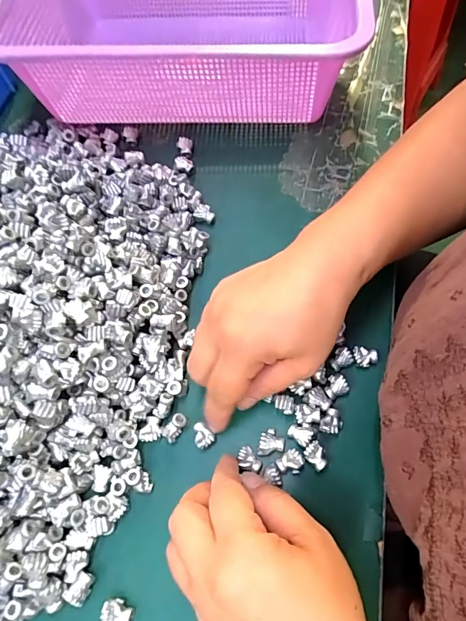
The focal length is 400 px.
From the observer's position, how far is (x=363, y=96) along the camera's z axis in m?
0.391

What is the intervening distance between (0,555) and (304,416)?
7.63 inches

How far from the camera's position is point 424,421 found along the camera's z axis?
19.7 cm

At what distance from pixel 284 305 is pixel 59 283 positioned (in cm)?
15.0

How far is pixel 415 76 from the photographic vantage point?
1.326 m

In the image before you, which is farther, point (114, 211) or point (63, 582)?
point (114, 211)

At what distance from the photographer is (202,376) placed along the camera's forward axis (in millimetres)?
245

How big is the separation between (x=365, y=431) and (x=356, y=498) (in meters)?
0.042

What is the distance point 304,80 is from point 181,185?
124 millimetres

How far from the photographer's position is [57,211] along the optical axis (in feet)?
0.979

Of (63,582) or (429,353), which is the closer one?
(429,353)

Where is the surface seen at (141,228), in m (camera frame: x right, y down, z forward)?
(-0.068, -0.061, 0.313)

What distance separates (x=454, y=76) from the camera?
1.374 metres

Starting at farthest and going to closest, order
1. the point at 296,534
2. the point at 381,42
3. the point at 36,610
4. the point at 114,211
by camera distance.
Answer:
the point at 381,42
the point at 114,211
the point at 36,610
the point at 296,534

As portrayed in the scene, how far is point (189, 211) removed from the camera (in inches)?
13.26

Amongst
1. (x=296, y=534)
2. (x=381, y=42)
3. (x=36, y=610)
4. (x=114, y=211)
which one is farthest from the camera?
(x=381, y=42)

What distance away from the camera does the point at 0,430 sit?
250mm

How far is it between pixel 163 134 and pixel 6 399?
0.272 metres

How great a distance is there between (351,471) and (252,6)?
463 millimetres

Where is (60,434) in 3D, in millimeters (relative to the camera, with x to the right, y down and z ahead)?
(-109, 79, 258)

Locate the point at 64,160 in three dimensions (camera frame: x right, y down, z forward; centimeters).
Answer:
(-12.6, -11.2, 31.8)

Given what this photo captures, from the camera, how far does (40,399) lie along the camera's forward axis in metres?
0.250

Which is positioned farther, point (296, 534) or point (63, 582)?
point (63, 582)
